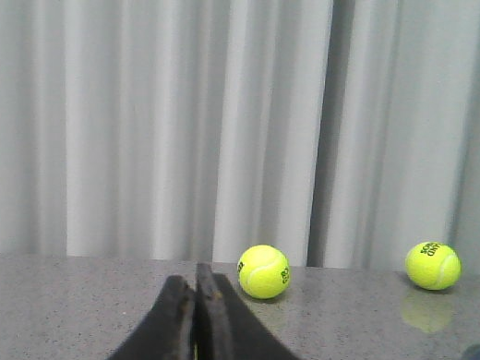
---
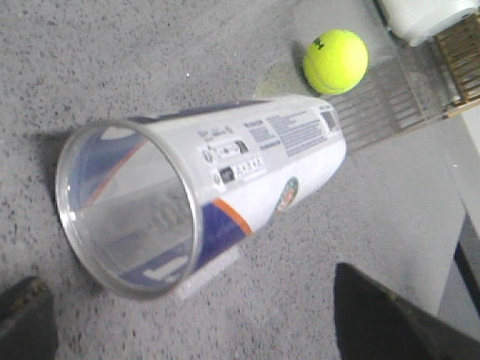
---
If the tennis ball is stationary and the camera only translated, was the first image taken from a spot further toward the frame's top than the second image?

yes

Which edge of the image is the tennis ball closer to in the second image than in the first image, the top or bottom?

top

